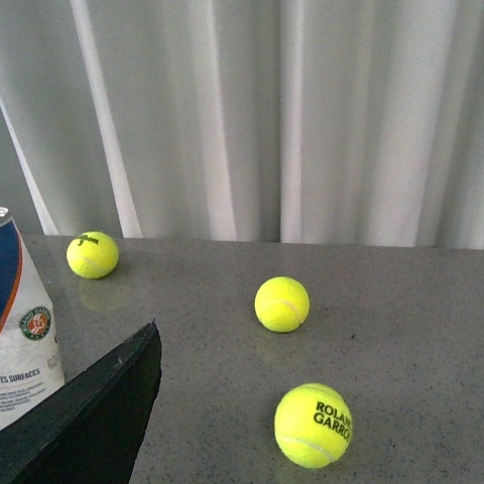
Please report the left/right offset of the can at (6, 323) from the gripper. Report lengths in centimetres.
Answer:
22.5 to the left
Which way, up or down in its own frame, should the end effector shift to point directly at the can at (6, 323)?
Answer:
down
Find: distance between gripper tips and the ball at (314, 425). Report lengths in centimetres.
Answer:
26.5
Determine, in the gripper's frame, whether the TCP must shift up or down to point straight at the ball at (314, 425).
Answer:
down
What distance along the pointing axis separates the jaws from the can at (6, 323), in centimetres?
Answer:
15.8
